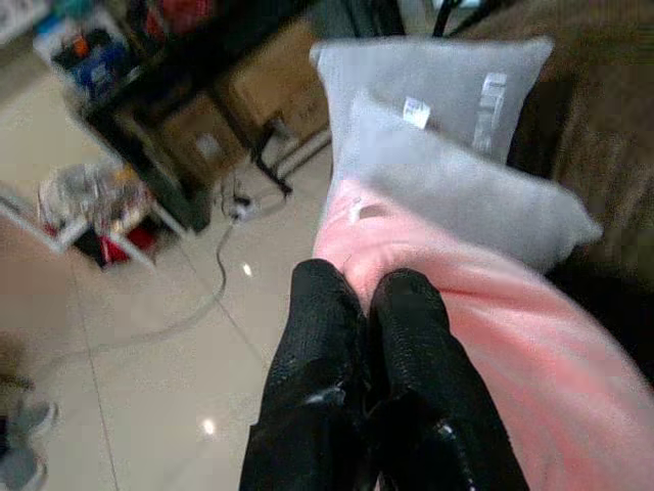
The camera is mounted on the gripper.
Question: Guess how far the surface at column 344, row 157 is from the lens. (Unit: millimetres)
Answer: About 441 mm from the camera.

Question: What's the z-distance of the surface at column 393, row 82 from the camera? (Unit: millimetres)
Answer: I'd say 478 mm.

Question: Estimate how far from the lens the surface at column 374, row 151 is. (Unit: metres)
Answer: Depth: 0.409 m.

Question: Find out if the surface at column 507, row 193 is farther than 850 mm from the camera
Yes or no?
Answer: no

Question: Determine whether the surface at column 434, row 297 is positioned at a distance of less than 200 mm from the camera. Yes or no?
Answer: yes

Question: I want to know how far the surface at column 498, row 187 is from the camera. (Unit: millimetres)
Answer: I'd say 349 mm.

